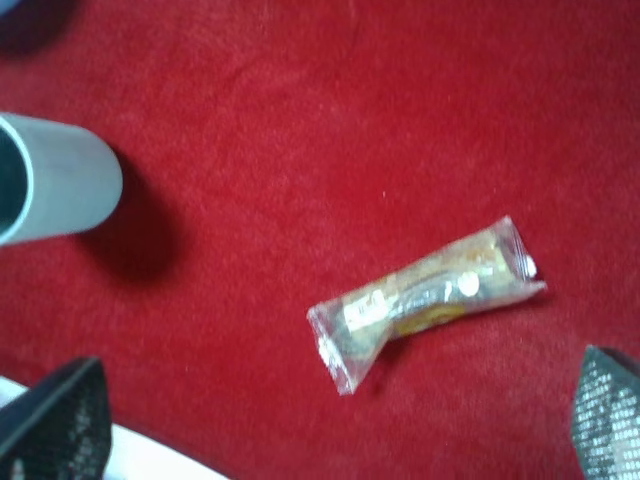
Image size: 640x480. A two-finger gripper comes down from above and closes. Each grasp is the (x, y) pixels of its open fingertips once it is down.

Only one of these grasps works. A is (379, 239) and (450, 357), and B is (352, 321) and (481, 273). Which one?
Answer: A

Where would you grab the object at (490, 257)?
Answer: [[388, 248], [446, 347]]

